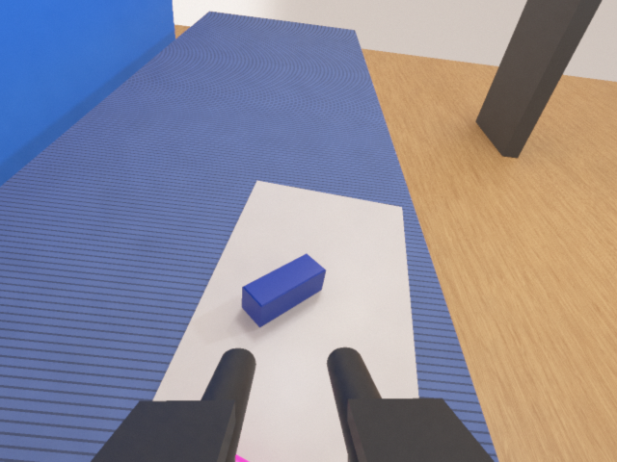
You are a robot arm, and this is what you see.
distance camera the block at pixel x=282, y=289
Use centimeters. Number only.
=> 35.9
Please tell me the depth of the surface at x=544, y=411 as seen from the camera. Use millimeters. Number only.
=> 1200
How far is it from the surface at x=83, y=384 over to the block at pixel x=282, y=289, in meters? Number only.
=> 0.180
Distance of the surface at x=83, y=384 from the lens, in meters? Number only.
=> 0.300
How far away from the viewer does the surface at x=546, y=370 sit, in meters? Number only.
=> 1.320
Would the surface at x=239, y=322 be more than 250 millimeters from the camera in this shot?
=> Yes
